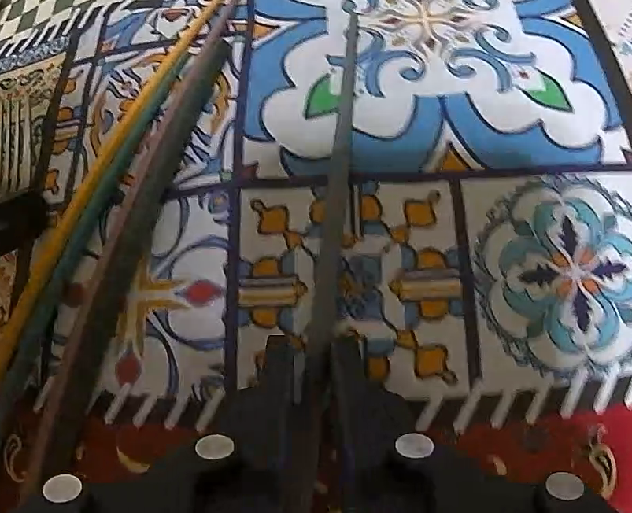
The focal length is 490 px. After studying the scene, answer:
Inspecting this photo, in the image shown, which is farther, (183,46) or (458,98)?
(183,46)

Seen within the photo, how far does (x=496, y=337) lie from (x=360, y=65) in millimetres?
99

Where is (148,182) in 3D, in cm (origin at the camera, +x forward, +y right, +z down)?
(15.4, -5.6, -2.4)

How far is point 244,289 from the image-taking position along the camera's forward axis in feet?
0.459

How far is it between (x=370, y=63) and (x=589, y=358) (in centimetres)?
11.8

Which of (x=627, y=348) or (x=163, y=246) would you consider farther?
(x=163, y=246)

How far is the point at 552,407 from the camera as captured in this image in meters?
0.117

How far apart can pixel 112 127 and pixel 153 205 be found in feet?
0.139

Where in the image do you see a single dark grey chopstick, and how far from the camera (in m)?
(337, 186), 0.146 m

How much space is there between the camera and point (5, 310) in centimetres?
15.2

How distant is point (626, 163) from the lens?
135 mm

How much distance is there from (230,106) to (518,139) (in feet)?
0.316

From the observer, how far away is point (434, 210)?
5.51 inches

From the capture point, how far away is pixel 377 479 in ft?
0.230

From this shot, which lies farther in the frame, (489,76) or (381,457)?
(489,76)

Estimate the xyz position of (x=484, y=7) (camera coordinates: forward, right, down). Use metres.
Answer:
(0.162, 0.066, -0.095)

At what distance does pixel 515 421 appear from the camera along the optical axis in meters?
0.118

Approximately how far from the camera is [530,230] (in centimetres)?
13.4
